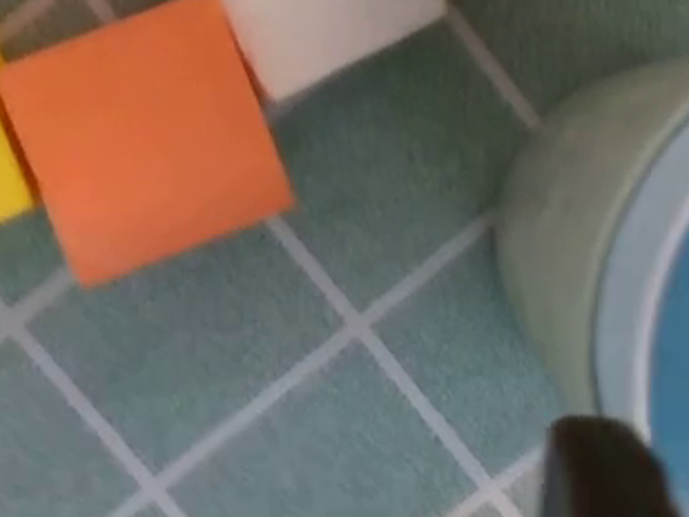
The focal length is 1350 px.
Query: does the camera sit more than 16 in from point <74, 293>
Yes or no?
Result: No.
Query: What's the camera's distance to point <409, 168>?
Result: 25.0 cm.
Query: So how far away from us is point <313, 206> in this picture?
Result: 24.8 cm.
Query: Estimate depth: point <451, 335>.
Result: 25.6 cm.
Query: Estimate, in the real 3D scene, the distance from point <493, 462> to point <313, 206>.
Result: 6.0 cm.
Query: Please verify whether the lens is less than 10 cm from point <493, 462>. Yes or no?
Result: No.
